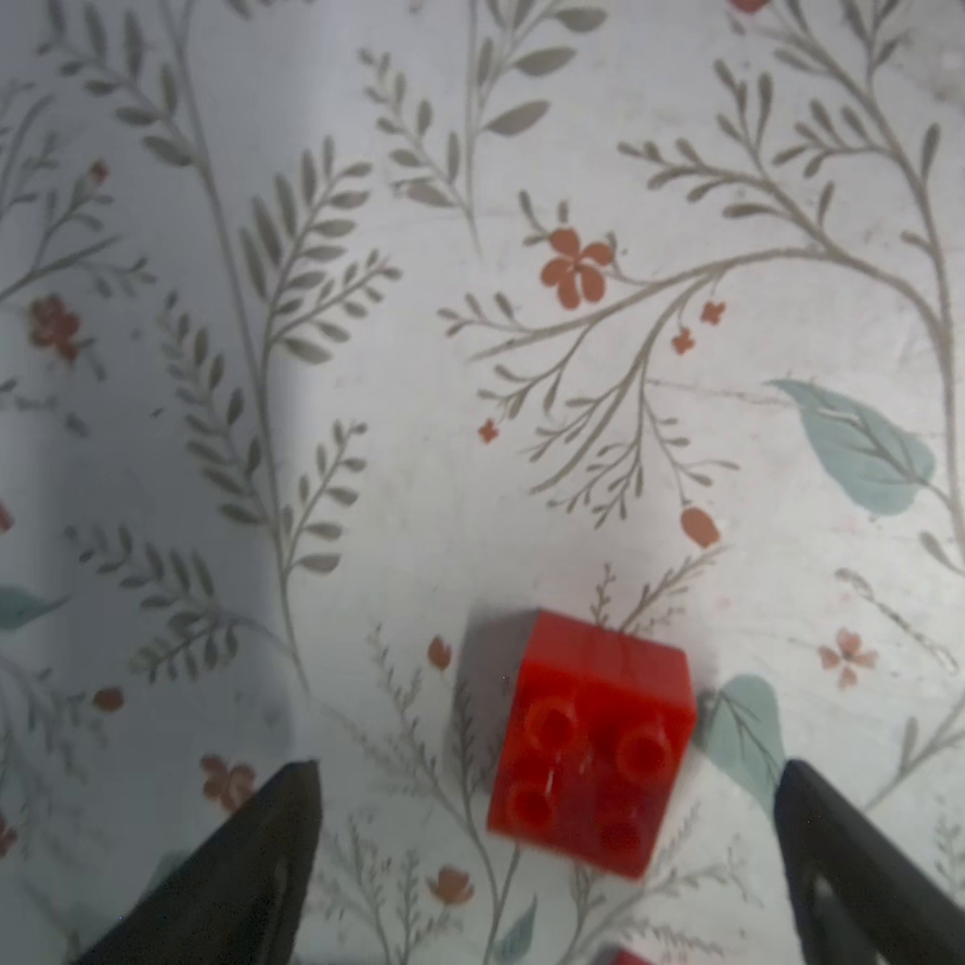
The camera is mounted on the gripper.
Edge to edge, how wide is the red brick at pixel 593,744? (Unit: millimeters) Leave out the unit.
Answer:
31
